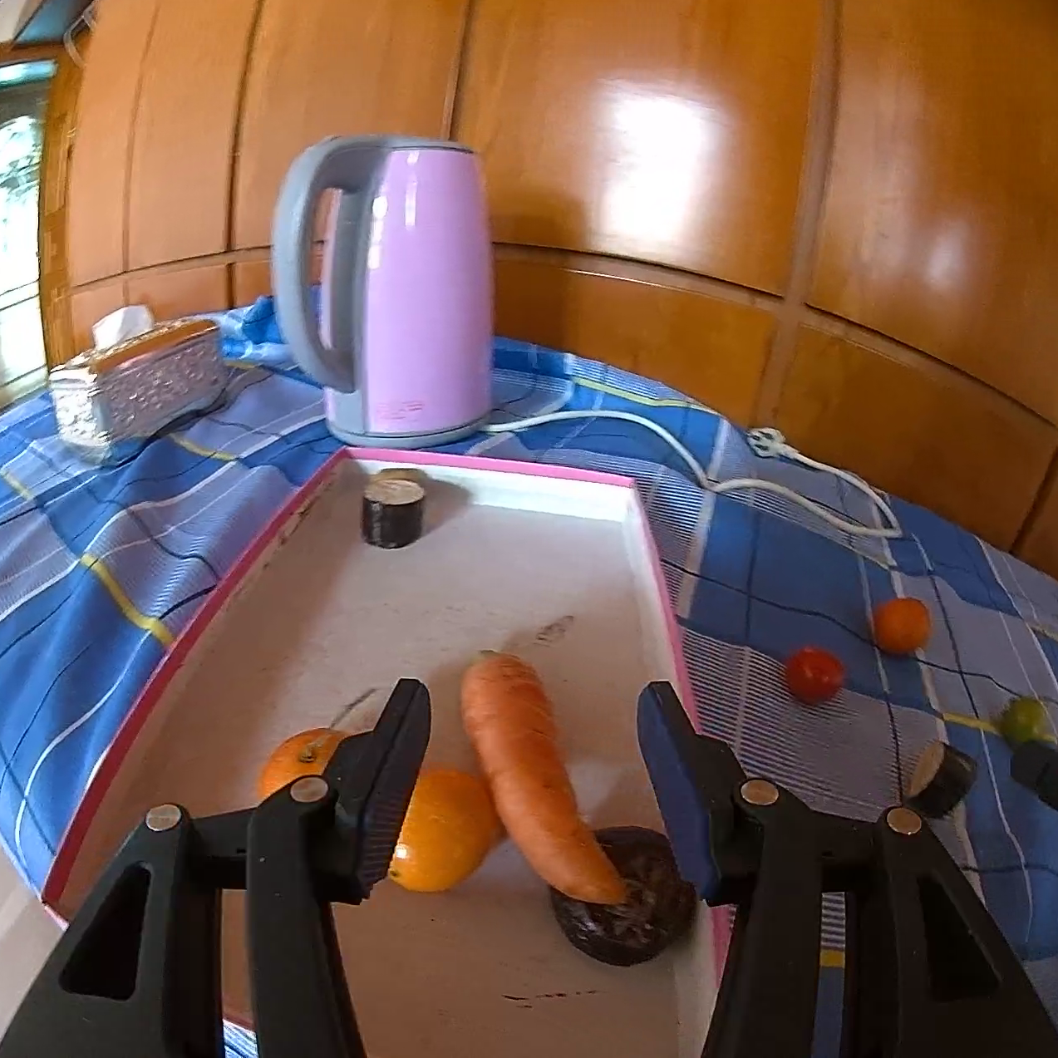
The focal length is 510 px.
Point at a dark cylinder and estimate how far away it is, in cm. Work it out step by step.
Pixel: (393, 509)
Edges: (361, 510), (425, 510)
Span in the image = 425 - 361 = 64 px
Actual span ~ 3.4 cm
Depth = focal length * actual span / span in the image = 510 * 3.4 / 64 = 27.1 cm
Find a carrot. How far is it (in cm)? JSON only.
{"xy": [528, 775], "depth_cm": 13.2}
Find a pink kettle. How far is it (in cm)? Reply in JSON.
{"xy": [402, 292], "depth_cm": 31.4}
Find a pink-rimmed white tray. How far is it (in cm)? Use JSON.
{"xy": [487, 467], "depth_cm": 31.1}
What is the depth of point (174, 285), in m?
0.636
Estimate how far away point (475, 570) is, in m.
0.264
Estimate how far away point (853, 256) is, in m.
0.361
